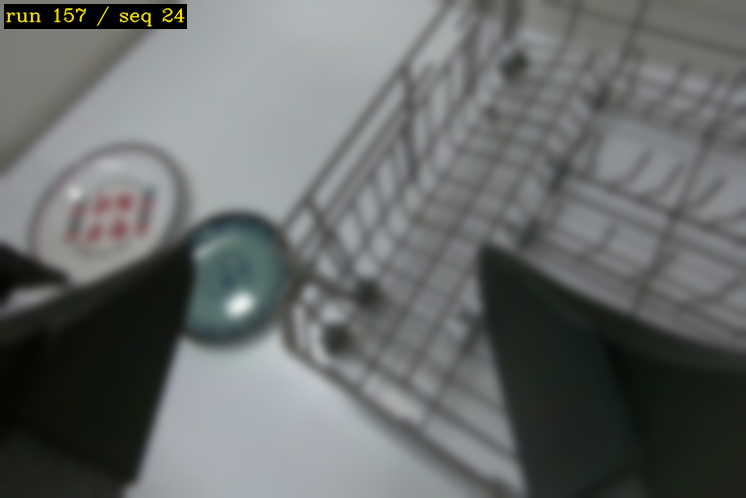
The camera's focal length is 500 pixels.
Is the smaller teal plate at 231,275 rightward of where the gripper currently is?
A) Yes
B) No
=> B
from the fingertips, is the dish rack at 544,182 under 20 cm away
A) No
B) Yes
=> A
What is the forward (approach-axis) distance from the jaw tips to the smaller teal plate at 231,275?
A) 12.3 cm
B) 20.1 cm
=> B
